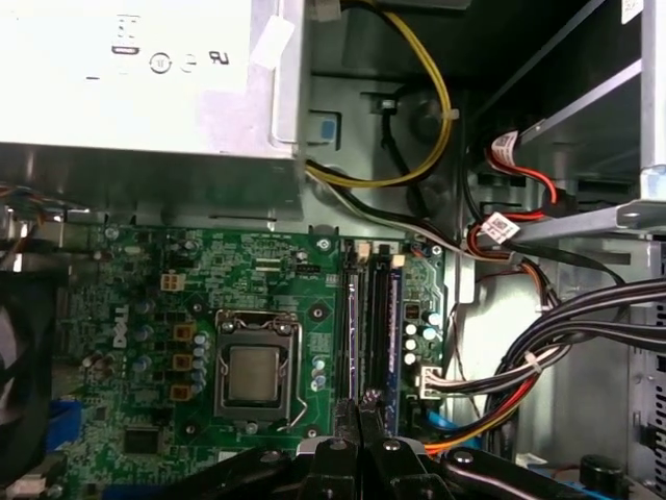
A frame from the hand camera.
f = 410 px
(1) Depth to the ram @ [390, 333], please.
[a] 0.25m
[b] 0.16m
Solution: a
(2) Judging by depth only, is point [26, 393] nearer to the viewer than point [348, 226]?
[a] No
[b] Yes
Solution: b
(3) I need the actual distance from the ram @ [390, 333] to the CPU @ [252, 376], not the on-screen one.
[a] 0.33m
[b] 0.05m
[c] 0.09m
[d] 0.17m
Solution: c
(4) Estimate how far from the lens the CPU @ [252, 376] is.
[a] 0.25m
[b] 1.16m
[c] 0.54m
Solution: a
